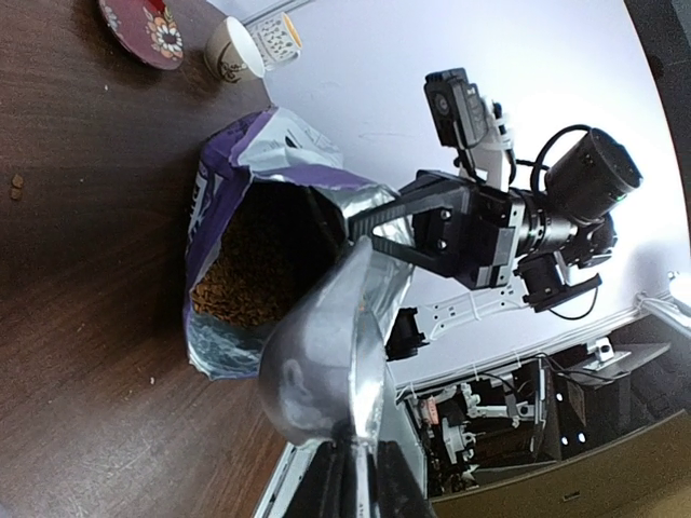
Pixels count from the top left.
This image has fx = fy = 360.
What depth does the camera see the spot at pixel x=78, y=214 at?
20.8 cm
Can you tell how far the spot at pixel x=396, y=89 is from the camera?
75.7 cm
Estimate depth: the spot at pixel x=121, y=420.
19.3 cm
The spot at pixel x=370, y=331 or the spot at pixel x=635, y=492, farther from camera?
The spot at pixel x=635, y=492
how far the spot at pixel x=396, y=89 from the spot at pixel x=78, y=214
72.6 cm
